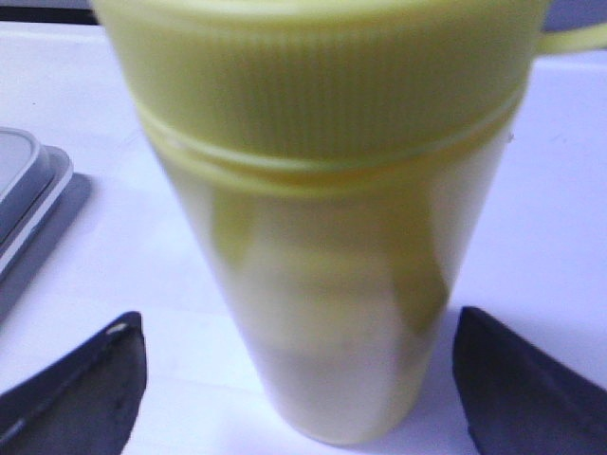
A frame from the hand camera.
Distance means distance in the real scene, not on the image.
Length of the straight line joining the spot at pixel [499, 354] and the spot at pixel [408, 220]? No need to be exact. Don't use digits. Thirty-four millimetres.
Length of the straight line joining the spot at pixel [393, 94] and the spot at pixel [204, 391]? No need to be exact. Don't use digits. One hundred sixty-two millimetres.
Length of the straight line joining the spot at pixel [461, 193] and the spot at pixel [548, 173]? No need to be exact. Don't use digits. One hundred eighty-six millimetres.
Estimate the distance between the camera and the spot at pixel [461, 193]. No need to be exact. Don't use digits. Ninety-one millimetres.
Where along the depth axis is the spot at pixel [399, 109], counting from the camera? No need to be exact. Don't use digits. Sixty-nine millimetres.
